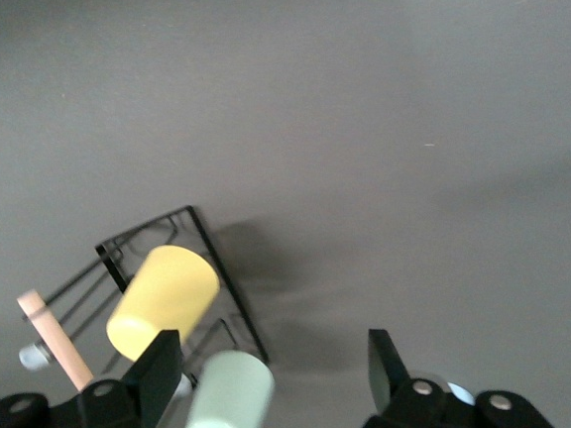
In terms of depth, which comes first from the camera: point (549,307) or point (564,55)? Point (564,55)
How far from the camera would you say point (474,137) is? 372 mm
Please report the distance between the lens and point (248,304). 469 mm
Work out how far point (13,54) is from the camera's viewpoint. 401 mm
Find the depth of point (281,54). 368 mm
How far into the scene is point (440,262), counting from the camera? 420 mm
